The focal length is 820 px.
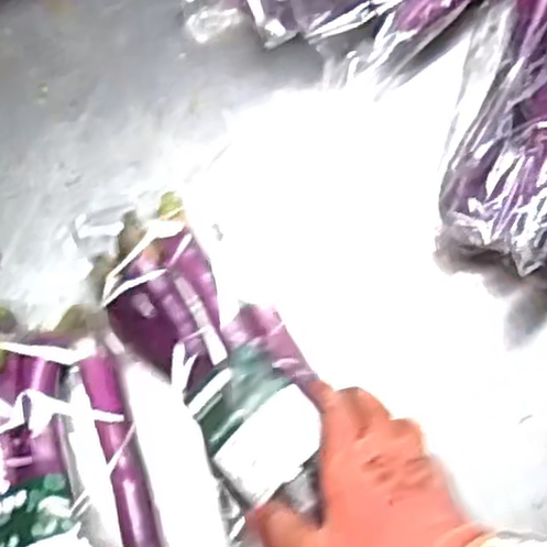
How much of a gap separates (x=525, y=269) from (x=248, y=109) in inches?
10.30

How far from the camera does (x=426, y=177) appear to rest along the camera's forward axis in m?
0.615

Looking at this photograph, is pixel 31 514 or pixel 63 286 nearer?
pixel 31 514

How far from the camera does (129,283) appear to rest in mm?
565

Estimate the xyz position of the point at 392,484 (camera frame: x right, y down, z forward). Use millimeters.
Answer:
(63, 111, 435)

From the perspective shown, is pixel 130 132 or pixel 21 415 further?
pixel 130 132

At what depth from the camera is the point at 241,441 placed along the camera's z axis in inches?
18.91

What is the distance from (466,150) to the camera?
550 mm

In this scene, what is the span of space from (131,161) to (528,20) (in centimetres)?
32.4

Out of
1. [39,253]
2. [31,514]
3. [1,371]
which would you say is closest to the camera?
[31,514]

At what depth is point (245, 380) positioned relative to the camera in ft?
1.628

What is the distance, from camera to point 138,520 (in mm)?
523

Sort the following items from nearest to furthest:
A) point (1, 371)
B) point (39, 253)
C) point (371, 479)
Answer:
point (371, 479) < point (1, 371) < point (39, 253)

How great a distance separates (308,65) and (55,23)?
0.221 meters

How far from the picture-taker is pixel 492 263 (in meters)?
0.570

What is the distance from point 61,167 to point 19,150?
3.7 centimetres

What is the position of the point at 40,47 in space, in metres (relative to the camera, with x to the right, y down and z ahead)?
(-0.195, -0.190, 0.684)

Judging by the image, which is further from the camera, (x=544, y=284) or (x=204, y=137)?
(x=204, y=137)

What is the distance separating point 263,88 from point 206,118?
53 millimetres

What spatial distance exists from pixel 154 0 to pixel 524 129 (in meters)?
0.345

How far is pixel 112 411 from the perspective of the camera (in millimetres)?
541

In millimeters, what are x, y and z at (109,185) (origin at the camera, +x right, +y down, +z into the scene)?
(-126, -68, 632)

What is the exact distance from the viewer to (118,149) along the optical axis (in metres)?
0.641
